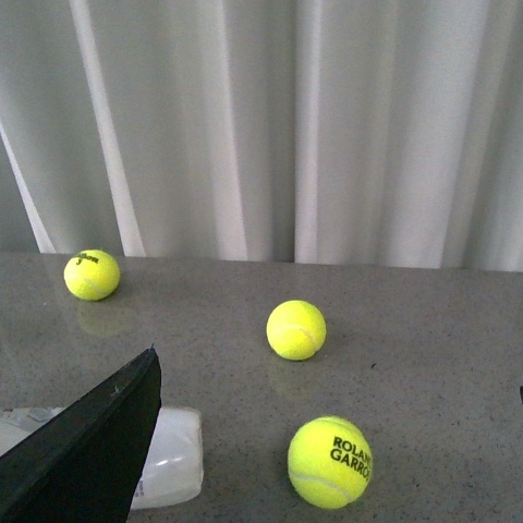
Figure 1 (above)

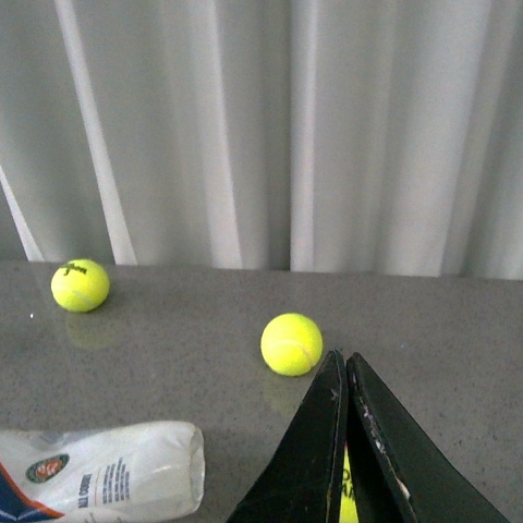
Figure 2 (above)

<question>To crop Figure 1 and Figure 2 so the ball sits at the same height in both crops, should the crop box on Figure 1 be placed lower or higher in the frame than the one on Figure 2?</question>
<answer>Lower</answer>
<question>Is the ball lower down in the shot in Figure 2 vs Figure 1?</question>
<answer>No</answer>
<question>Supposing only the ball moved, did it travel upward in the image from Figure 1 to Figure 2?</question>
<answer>Yes</answer>
